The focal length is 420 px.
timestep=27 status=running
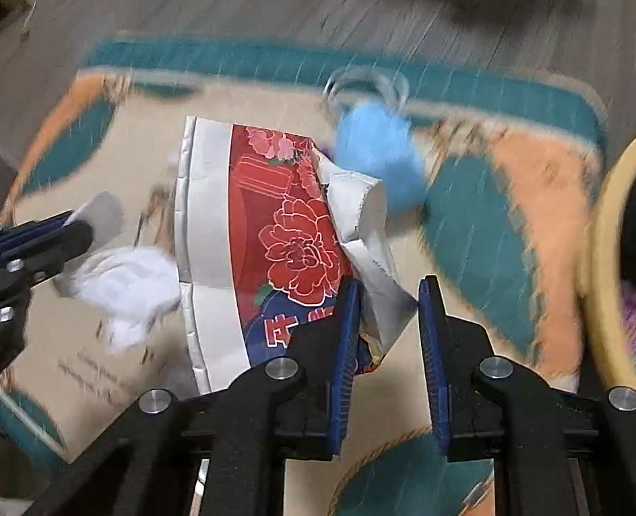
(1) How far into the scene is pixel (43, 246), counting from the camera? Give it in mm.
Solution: Approx. 164 mm.
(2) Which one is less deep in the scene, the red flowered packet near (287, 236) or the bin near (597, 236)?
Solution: The red flowered packet.
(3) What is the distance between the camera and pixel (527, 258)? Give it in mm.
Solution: Approx. 221 mm.
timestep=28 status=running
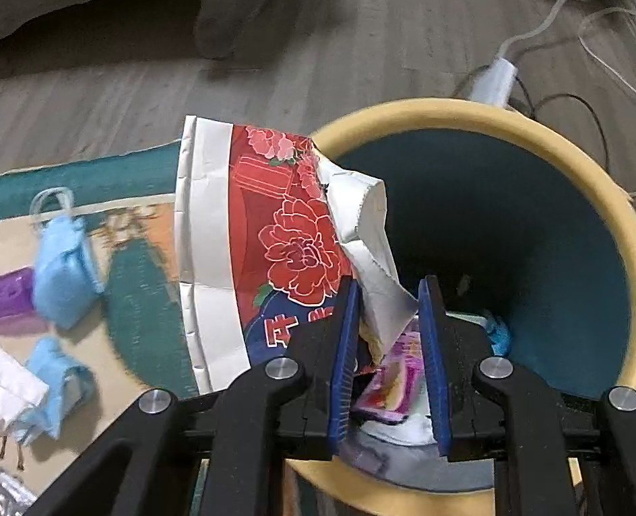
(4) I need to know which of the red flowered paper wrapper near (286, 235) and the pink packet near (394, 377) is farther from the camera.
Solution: The pink packet.
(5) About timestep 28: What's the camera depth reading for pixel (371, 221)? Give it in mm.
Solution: Approx. 121 mm.
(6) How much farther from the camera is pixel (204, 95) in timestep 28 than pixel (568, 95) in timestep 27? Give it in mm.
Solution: 393 mm.
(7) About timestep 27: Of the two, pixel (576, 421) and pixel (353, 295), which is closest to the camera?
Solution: Pixel (576, 421).
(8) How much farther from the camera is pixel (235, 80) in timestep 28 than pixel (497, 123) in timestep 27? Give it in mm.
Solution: 396 mm.
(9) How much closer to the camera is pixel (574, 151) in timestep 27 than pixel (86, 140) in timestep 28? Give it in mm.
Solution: 407 mm.
